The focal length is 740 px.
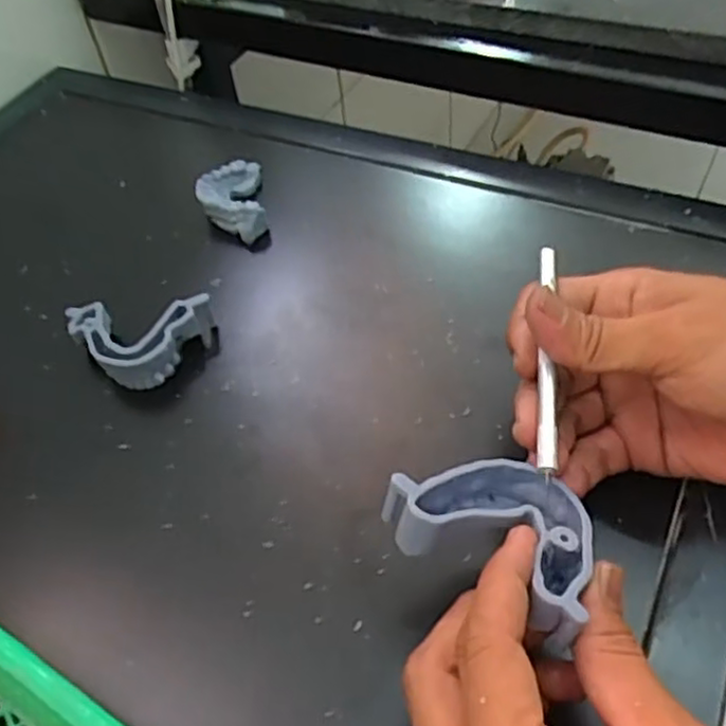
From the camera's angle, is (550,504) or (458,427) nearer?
(550,504)

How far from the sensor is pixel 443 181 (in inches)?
19.53

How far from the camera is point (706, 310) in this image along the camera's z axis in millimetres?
291

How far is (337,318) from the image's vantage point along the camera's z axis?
42.6cm

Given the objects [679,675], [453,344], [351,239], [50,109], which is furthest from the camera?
[50,109]

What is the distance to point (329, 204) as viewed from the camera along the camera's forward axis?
1.620 ft

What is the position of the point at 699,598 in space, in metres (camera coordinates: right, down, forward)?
(0.139, 0.098, 0.307)

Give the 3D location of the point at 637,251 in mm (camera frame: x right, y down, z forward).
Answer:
(167, -68, 450)

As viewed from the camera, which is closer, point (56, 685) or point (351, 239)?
point (56, 685)

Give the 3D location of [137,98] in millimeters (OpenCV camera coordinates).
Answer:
(-182, -213, 597)

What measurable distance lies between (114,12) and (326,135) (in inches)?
9.71

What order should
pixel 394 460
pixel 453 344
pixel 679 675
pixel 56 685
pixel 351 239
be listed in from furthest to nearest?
pixel 351 239 → pixel 453 344 → pixel 394 460 → pixel 679 675 → pixel 56 685

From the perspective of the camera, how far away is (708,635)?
11.66 inches

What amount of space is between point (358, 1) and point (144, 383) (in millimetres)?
337

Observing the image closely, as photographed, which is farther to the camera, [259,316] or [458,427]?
[259,316]

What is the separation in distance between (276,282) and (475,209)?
0.458 feet

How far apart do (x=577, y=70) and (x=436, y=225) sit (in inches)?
5.36

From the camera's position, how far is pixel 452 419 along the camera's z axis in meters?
0.38

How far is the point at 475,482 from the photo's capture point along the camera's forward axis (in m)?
0.29

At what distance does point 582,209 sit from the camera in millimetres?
467

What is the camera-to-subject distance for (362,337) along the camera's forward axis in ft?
1.37

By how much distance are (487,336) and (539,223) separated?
0.10 m

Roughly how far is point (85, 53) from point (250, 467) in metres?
0.52
